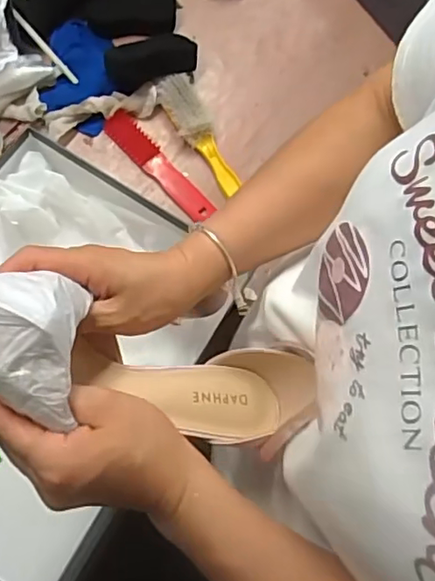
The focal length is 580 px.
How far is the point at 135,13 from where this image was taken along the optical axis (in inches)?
28.10

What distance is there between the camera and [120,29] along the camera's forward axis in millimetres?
722

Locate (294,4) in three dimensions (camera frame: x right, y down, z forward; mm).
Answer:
(109, -414, 792)

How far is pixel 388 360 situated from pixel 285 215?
0.519 ft

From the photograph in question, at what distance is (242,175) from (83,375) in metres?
0.403

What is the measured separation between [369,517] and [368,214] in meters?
0.139

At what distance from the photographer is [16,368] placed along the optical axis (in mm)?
325

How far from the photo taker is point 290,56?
2.541 ft

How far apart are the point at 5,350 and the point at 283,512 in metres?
0.213

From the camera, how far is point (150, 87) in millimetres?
701

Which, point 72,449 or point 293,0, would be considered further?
point 293,0

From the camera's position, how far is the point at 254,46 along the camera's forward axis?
0.773 m

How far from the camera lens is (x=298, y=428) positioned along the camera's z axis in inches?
14.93

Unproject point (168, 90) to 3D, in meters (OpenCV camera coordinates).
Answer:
(-0.064, -0.258, 0.701)

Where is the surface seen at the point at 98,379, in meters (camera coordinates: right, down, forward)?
(-0.082, 0.055, 0.398)

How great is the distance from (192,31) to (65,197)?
1.072 ft

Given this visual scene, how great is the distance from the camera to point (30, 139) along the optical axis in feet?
2.017

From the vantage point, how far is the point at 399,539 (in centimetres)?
26.5

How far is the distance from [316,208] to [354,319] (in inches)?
5.10
